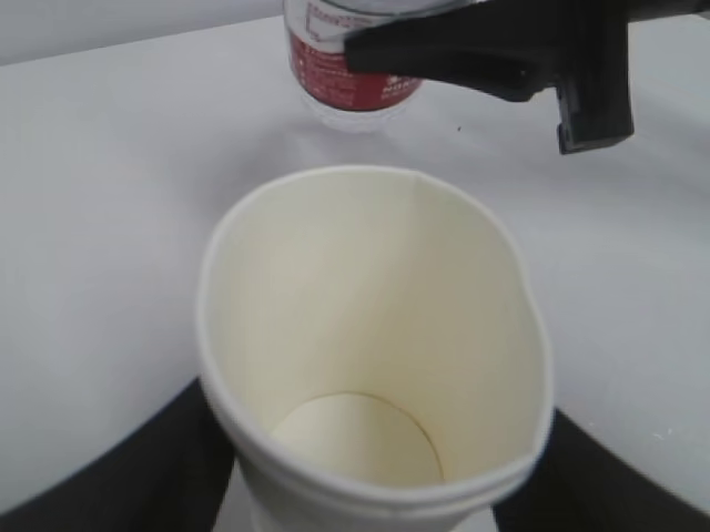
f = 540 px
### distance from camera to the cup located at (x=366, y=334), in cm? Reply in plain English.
The camera sees the cup located at (x=366, y=334) at a depth of 14.8 cm.

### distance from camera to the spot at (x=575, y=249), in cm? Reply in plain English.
The camera sees the spot at (x=575, y=249) at a depth of 28.3 cm.

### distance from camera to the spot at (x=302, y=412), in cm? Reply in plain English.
The camera sees the spot at (x=302, y=412) at a depth of 16.0 cm.

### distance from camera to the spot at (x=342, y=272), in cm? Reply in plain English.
The camera sees the spot at (x=342, y=272) at a depth of 13.3 cm.

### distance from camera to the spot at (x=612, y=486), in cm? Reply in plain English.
The camera sees the spot at (x=612, y=486) at a depth of 7.6 cm.

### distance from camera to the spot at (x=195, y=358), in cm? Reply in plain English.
The camera sees the spot at (x=195, y=358) at a depth of 20.9 cm.

